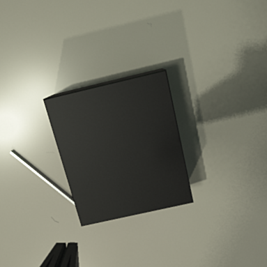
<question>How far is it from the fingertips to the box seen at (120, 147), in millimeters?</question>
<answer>105 mm</answer>
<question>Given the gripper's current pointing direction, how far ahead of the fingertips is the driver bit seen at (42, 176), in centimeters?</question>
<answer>13.0 cm</answer>
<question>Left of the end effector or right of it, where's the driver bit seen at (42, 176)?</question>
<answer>Left</answer>
